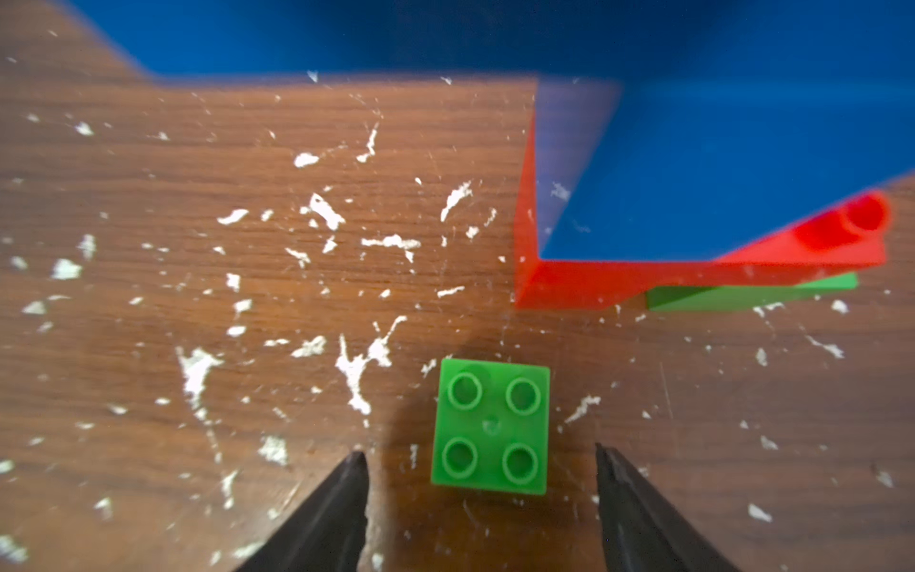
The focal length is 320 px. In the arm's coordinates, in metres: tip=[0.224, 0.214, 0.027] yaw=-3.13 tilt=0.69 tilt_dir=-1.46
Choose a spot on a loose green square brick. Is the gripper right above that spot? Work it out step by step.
Loose green square brick: pixel (489, 427)
Spot straight below the gripper: (475, 471)
Offset right in the picture: about 0.005 m
Offset up in the picture: about 0.013 m
Picture right, in the arm's axes = (cos(yaw), sin(yaw)) = (cos(-3.13), sin(-3.13)) = (-1.000, -0.012)
Picture up, in the arm's axes = (-sin(yaw), cos(yaw)) = (0.012, -1.000)
Move = offset right * picture right + offset up * picture up = 0.005 * (-1.000, -0.012) + 0.013 * (0.012, -1.000) = (-0.005, -0.013) m
Goal = tip + move = (0.224, 0.214) + (-0.005, -0.013) = (0.219, 0.201) m
Distance to move = sqrt((-0.005)^2 + (-0.013)^2) = 0.014 m
Lined up (within 0.02 m)? 0.014 < 0.02, so yes
